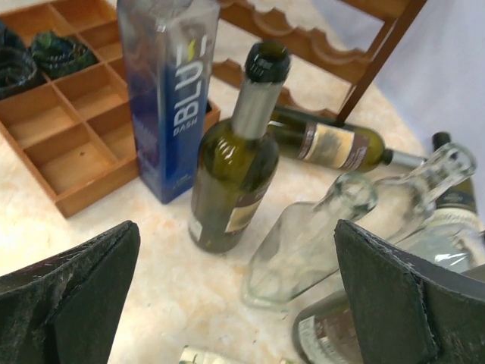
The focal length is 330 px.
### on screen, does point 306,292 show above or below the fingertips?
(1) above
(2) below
2

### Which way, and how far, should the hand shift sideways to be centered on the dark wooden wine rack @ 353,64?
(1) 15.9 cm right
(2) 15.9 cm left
1

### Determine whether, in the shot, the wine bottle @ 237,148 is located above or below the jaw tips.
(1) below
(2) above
2

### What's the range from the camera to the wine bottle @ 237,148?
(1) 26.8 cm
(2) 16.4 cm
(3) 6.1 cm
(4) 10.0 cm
1

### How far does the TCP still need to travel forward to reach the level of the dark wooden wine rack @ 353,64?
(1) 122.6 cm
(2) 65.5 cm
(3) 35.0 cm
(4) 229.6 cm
3

